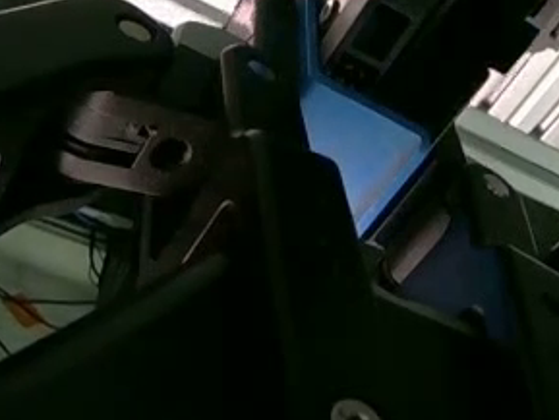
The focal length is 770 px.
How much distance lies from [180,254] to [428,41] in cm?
5.7

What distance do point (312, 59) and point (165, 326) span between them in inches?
2.74

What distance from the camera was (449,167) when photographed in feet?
0.442

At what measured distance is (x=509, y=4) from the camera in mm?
124

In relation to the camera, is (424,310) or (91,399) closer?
(91,399)

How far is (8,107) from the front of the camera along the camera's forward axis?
9.2cm

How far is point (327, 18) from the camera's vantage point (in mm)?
141

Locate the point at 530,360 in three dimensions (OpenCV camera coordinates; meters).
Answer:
(0.029, 0.017, 0.090)

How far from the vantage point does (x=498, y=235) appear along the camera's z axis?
11.7cm

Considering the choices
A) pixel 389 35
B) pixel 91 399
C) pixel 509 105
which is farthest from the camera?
pixel 509 105

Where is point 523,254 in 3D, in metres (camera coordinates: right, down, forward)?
(0.034, 0.006, 0.109)

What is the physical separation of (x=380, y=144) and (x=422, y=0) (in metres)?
0.026

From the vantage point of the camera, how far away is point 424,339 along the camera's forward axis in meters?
0.092

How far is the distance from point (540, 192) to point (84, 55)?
0.432 m

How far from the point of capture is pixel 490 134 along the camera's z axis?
18.12 inches

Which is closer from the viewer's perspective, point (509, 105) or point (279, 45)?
point (279, 45)

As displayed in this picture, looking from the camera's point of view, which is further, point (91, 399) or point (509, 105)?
point (509, 105)

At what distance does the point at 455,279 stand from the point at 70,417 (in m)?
0.066

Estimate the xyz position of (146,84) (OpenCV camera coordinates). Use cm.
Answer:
(-1.9, -1.8, 11.0)

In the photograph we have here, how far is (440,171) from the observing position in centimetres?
13.6

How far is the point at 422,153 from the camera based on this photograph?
5.30 inches

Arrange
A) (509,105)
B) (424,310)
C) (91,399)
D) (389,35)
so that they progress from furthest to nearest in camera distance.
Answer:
(509,105)
(389,35)
(424,310)
(91,399)

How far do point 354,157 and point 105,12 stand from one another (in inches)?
1.98
